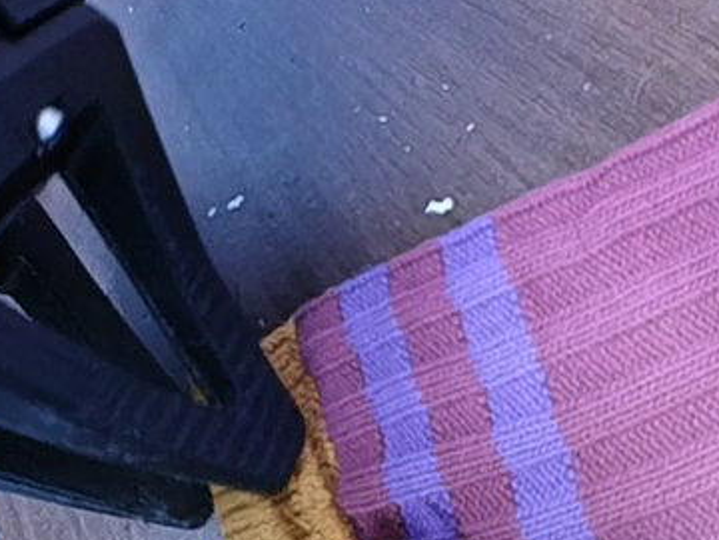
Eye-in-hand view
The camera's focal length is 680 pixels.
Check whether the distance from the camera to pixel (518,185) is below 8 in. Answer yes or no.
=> yes
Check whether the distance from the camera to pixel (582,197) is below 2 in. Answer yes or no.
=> no
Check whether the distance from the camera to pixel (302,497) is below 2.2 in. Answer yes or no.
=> no
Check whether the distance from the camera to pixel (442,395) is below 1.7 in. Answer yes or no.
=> no
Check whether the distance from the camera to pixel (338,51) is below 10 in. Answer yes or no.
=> yes
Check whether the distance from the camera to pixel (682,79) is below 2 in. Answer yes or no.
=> no
